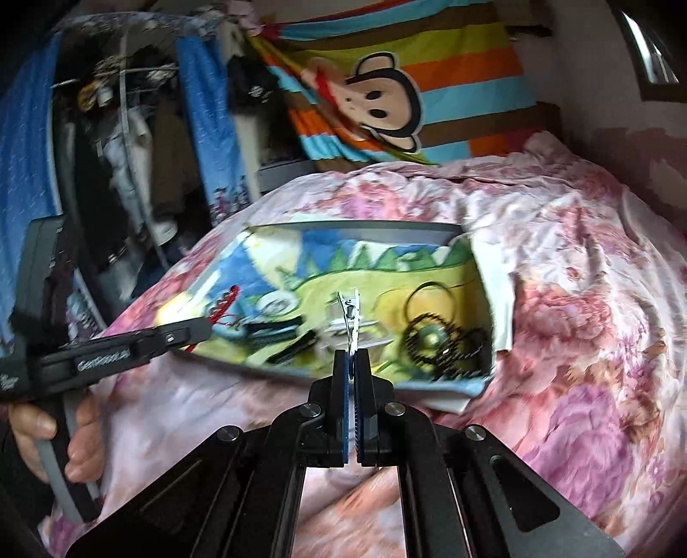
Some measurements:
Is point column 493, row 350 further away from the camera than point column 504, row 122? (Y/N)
N

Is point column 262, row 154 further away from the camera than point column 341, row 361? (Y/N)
Y

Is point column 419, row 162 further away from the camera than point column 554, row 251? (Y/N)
Y

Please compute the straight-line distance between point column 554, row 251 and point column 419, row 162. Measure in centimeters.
113.2

